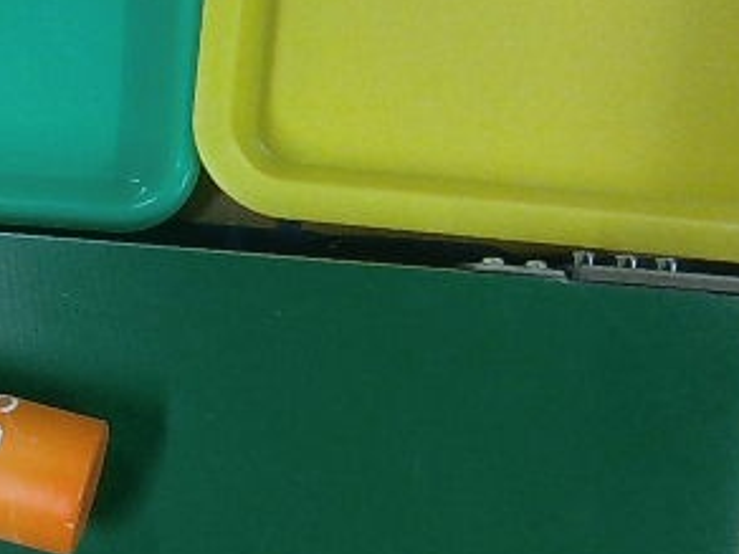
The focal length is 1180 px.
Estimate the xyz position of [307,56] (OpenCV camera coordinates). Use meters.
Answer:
(-0.025, -0.087, 0.472)

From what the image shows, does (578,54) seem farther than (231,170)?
Yes

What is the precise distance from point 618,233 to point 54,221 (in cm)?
21.3

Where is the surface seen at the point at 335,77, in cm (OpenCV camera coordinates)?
(-1.4, -7.9, 47.4)

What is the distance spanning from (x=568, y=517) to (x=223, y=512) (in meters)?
0.119

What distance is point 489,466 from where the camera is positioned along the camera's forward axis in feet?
1.354

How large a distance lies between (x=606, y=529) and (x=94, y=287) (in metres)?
0.195

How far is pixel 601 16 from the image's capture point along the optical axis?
0.486m

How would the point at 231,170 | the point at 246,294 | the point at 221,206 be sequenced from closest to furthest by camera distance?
1. the point at 246,294
2. the point at 231,170
3. the point at 221,206

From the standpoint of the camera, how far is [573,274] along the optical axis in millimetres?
417

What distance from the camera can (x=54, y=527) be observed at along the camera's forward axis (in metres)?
0.367

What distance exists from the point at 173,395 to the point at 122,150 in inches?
4.51

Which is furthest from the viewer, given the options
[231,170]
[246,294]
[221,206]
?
[221,206]

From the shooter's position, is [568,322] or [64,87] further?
[64,87]

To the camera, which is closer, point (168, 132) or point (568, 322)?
point (568, 322)

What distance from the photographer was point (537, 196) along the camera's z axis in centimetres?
47.1

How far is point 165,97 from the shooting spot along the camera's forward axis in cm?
45.4

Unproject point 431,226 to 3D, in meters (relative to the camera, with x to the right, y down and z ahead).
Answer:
(0.023, -0.019, 0.451)

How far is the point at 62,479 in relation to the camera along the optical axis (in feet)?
1.200

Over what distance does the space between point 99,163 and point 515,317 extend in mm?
174

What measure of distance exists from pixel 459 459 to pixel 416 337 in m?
0.045

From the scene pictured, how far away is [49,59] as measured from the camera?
1.509ft

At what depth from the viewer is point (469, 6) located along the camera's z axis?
0.480 meters
